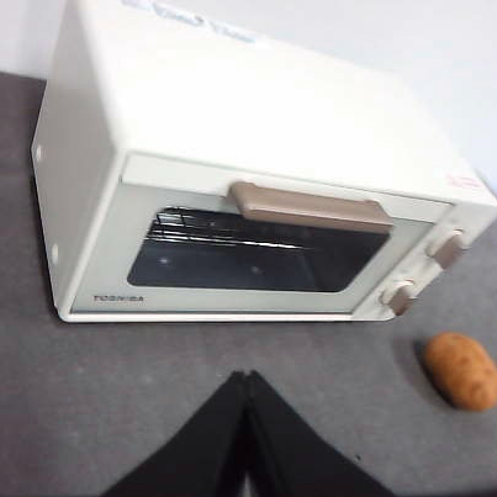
In the real world, how wide is the potato near (464,370), in meters?
Answer: about 0.067 metres
Nearer to camera: the oven near (248,190), or the potato near (464,370)?
Answer: the oven
